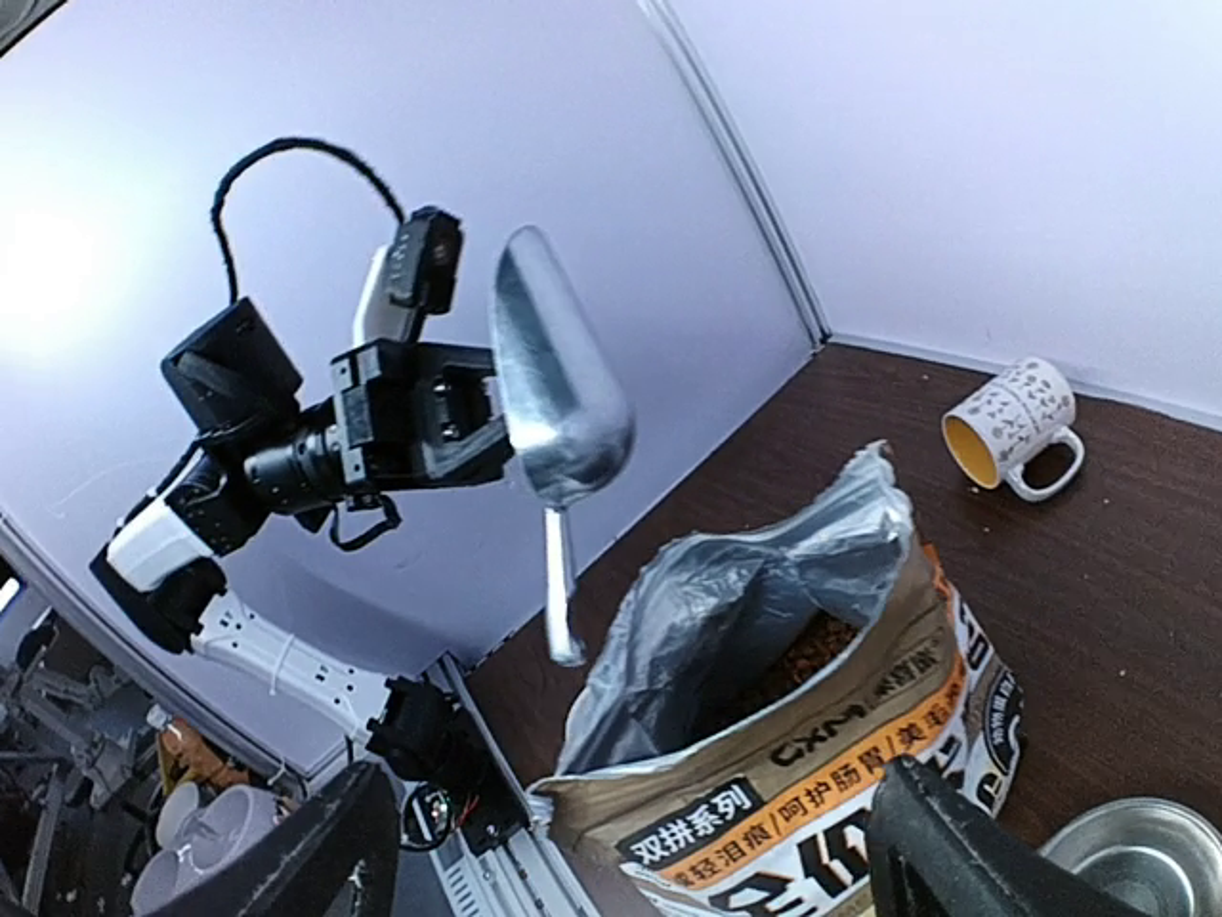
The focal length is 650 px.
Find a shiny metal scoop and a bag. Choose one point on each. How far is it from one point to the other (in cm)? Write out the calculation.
Shiny metal scoop: pixel (566, 409), depth ≈ 23.8 cm
Bag: pixel (739, 820), depth ≈ 22.0 cm
Offset across the image ≈ 17.1 cm
Depth offset = 23.8 - 22.0 = 1.8 cm
Total distance = √(offset across the image² + depth offset²) = √(17.1² + 1.8²) = 17.2 cm
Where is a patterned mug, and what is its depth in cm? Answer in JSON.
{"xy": [1020, 411], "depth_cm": 52.4}
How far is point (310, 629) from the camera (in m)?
0.719
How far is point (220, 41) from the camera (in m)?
0.494
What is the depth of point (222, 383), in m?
0.289
